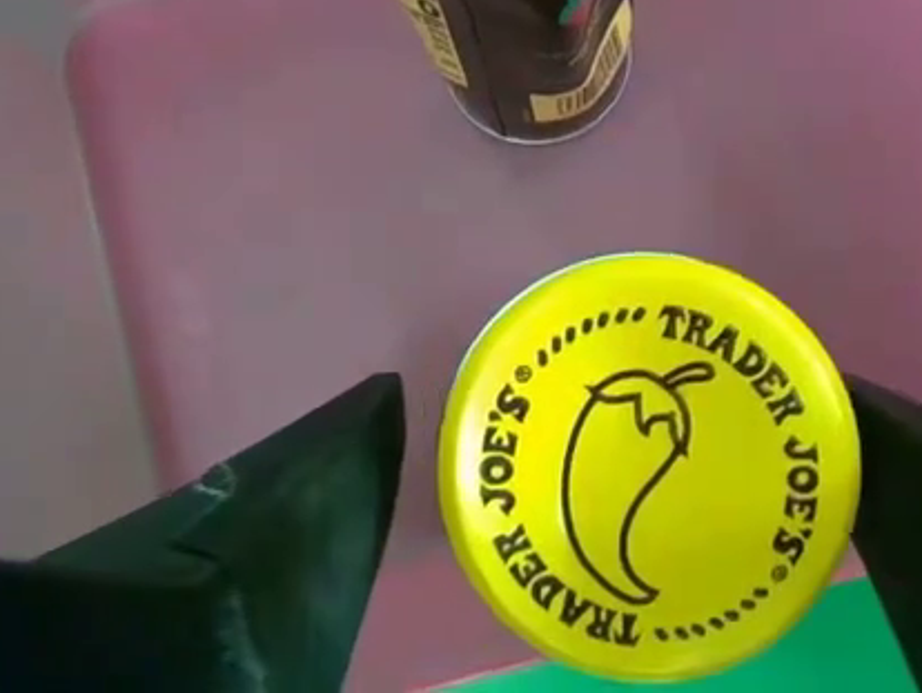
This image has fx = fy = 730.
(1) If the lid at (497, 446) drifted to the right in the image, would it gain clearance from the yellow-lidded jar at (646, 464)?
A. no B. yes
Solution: A.
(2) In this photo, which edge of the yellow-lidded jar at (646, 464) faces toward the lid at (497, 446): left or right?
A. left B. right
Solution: A.
